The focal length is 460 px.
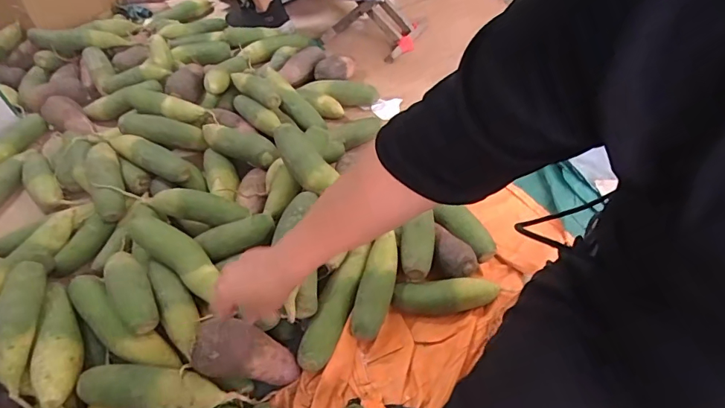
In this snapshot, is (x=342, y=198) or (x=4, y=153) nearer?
(x=342, y=198)

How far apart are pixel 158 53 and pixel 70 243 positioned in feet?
2.000

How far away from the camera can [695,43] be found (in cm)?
18.0

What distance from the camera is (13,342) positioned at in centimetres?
62.7

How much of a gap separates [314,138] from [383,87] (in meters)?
0.464

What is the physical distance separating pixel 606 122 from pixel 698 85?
0.141 ft

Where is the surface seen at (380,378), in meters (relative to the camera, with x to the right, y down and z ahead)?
(0.028, 0.268, 0.703)

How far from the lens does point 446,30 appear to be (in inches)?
56.25

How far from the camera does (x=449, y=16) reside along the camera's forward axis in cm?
148.8

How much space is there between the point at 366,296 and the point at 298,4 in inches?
45.89

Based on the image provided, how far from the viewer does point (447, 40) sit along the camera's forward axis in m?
1.390

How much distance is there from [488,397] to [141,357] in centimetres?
51.1

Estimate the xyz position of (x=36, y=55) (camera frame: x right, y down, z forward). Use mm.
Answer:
(-874, -398, 1228)

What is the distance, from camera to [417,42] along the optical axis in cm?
136.7

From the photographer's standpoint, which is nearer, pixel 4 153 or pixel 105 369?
pixel 105 369

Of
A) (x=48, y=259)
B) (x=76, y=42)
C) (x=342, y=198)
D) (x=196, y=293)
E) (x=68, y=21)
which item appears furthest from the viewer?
(x=68, y=21)

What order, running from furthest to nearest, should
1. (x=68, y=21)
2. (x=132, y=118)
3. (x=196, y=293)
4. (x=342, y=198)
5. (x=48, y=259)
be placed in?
(x=68, y=21), (x=132, y=118), (x=48, y=259), (x=196, y=293), (x=342, y=198)

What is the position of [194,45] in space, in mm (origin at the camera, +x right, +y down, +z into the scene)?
(-479, -452, 1306)

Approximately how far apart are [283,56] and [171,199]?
2.017 feet

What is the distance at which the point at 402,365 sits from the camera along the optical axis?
71.3 centimetres

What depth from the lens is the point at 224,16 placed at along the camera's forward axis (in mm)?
1520

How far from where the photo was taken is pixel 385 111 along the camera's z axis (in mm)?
1166

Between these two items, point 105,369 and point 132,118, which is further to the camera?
point 132,118
